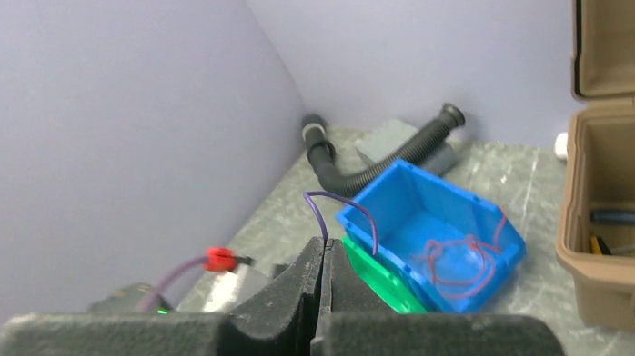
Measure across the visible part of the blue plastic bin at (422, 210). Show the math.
Real span ~ 25.1 cm
Edge pixels: (378, 177), (497, 289)
Span in the image = sqrt((497 - 378)**2 + (289 - 177)**2) = 163 px
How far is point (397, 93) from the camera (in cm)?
82.7
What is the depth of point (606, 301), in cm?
42.0
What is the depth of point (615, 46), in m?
0.458
